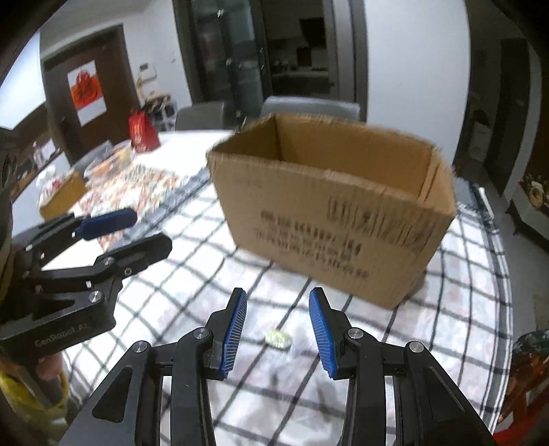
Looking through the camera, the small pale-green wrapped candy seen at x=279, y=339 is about 20.4 centimetres away.
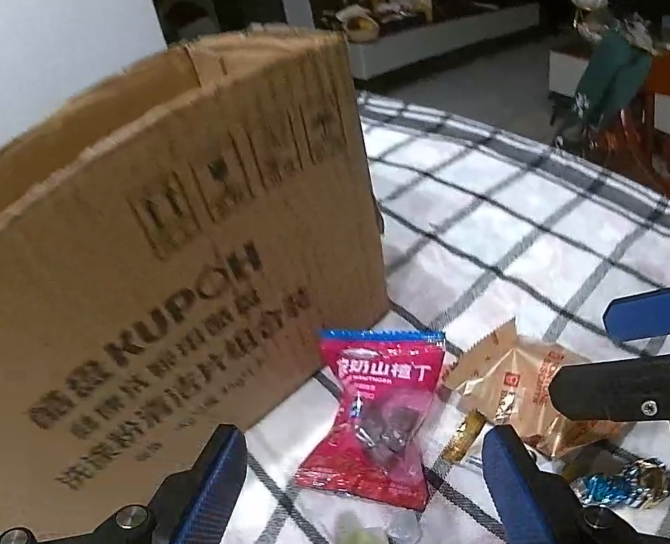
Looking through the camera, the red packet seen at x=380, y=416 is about 17.6 centimetres away.
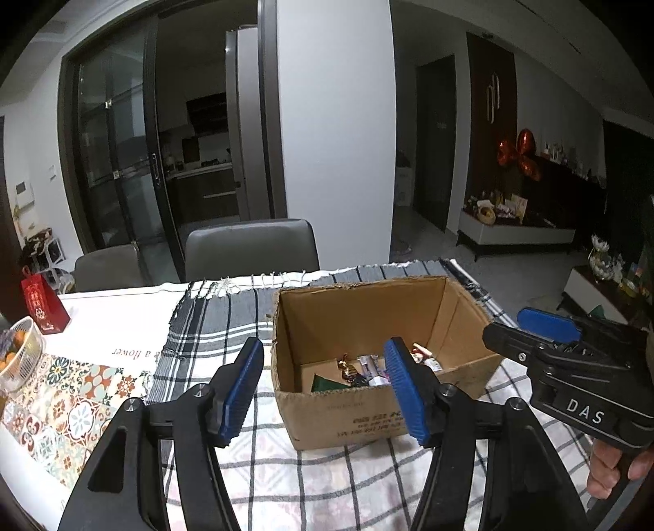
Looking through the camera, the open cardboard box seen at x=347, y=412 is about 20.3 centimetres away.
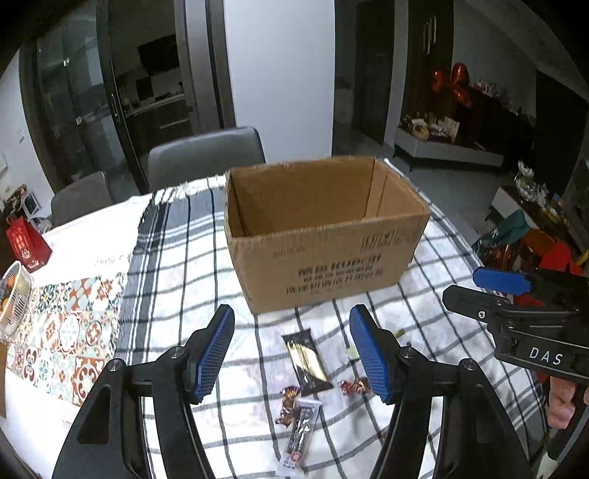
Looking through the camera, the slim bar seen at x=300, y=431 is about 19.4 centimetres away.
